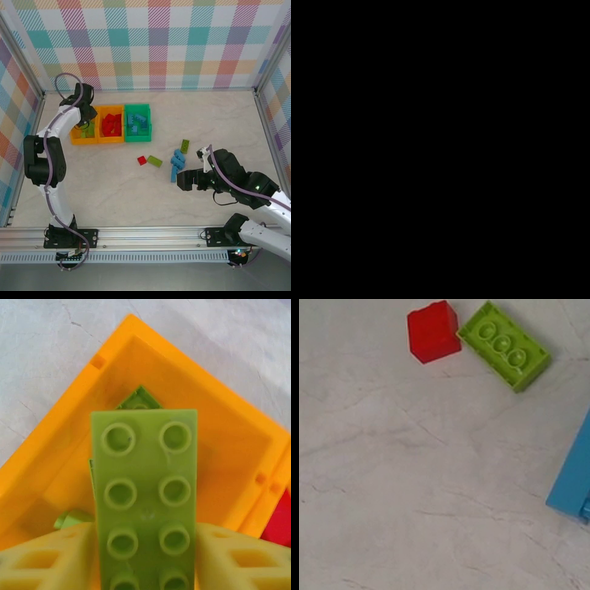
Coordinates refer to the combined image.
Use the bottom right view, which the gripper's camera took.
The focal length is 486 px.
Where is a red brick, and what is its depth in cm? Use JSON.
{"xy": [433, 331], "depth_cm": 33.5}
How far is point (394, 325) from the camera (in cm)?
37.5
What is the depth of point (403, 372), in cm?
36.3
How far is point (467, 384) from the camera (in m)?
0.336
